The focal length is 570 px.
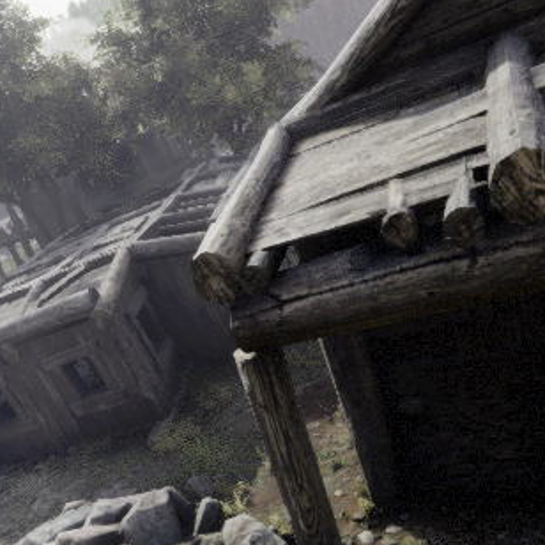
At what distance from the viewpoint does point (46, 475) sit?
445 inches

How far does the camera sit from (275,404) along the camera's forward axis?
4.68 metres

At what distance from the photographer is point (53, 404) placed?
38.7 feet

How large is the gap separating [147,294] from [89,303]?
2077mm

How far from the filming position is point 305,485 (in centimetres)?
493

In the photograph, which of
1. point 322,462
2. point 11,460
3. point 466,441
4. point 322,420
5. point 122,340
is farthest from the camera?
point 11,460

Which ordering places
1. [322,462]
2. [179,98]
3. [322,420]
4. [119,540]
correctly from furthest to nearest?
[179,98] > [322,420] > [322,462] > [119,540]

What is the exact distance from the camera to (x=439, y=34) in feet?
17.9

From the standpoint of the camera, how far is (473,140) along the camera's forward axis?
4.15 metres

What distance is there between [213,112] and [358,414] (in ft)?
54.7

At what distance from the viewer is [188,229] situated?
577 inches

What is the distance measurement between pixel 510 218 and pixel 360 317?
3.73 ft

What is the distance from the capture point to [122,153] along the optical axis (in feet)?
119

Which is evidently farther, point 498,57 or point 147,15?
point 147,15

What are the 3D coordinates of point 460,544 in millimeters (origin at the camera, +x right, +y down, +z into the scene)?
(2246, 3241, 6295)

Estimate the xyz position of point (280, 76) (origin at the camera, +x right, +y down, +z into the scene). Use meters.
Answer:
(0.24, -6.64, 21.77)

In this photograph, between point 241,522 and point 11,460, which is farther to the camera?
point 11,460

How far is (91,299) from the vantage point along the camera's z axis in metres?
10.9

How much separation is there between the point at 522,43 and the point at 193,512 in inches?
273

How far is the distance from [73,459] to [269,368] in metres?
8.70

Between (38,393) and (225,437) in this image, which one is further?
(38,393)

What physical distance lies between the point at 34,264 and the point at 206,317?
240 inches

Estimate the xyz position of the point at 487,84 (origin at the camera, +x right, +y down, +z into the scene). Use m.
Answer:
(1.63, -1.37, 4.68)
